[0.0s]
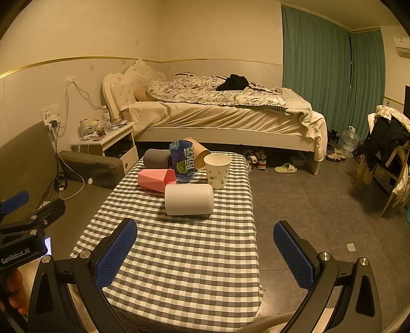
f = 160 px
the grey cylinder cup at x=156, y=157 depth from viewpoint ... 1.6 ft
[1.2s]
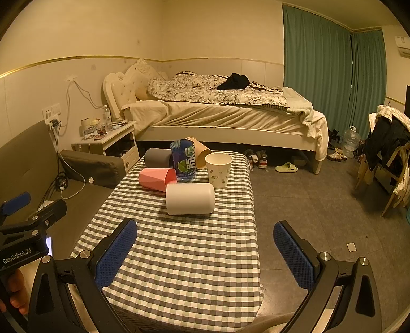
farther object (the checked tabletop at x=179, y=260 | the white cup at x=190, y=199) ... The white cup
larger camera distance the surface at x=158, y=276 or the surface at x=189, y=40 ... The surface at x=189, y=40
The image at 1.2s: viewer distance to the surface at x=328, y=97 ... 7.2 ft
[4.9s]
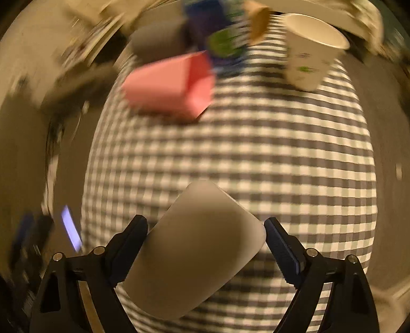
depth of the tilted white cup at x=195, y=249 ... 0.3 ft
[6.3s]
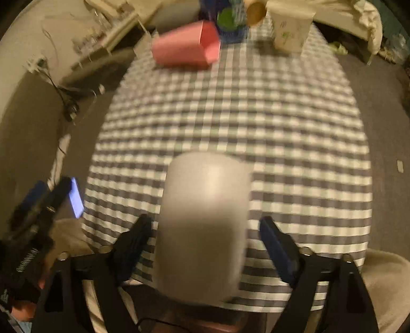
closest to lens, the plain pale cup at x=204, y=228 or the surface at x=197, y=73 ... The plain pale cup at x=204, y=228
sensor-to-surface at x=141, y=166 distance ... 0.6 ft
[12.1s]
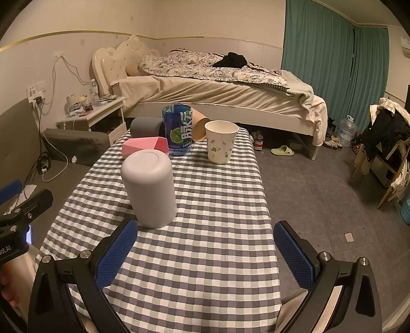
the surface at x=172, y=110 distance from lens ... 1.2 ft
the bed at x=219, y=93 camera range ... 3.8 ft
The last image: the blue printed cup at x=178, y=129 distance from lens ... 1.1 ft
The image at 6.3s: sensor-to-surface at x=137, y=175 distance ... 0.6 ft
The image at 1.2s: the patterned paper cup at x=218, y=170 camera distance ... 1.4 ft
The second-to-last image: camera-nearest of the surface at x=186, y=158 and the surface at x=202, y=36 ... The surface at x=186, y=158
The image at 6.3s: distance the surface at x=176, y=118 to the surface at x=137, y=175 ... 0.3 ft
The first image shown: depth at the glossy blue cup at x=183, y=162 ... 1.4 ft
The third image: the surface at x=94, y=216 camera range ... 0.6 ft
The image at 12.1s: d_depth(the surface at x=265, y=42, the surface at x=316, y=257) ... 6.1 ft
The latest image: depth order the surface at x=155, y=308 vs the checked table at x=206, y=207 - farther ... The checked table at x=206, y=207
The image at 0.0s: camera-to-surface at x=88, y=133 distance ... 3.3 ft
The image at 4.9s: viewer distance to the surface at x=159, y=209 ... 0.5 ft
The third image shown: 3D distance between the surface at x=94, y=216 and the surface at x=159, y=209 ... 0.4 ft
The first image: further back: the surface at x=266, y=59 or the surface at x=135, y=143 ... The surface at x=266, y=59
